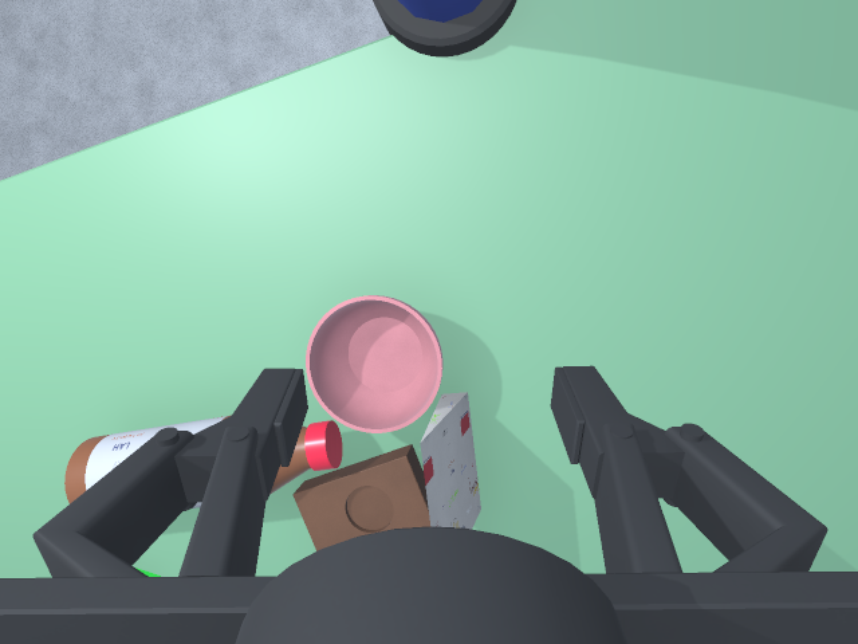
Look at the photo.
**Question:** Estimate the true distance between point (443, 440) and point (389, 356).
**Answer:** 8 cm

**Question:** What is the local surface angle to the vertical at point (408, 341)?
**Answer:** 90 degrees

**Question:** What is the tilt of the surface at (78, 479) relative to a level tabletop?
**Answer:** 18 degrees

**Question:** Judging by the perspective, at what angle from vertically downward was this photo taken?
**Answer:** 11 degrees

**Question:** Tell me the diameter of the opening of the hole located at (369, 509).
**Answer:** 3 cm

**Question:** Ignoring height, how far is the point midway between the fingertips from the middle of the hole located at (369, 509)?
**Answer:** 14 cm

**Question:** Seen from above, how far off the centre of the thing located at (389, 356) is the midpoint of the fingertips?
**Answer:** 6 cm

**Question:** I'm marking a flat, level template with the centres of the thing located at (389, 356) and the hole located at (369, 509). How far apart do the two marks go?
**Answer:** 10 cm

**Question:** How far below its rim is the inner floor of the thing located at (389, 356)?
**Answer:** 3 cm

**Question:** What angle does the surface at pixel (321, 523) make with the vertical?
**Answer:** 90 degrees

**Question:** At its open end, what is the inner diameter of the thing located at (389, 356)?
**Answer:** 8 cm

